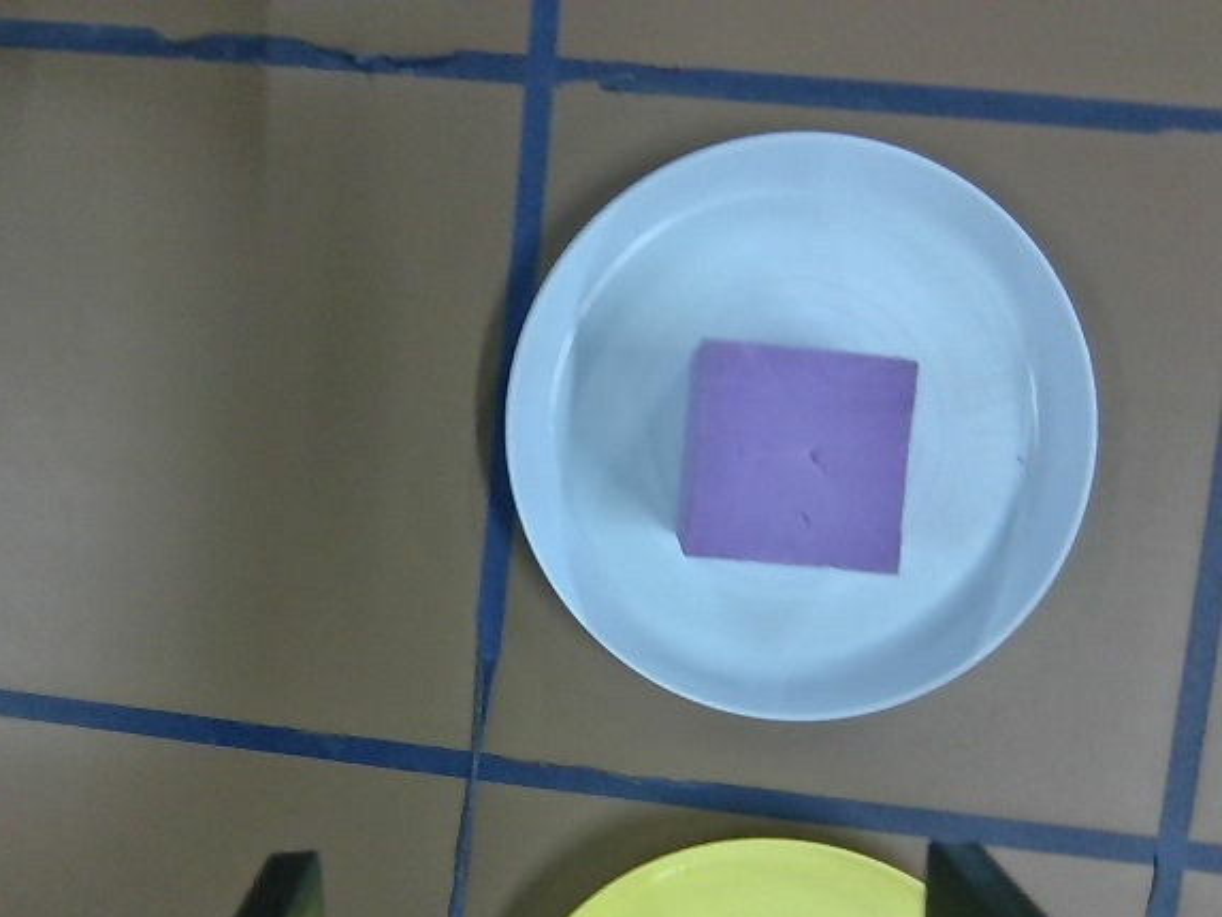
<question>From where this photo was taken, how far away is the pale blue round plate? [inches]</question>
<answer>13</answer>
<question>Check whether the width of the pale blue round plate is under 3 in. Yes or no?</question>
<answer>No</answer>
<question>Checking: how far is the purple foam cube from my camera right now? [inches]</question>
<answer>11</answer>
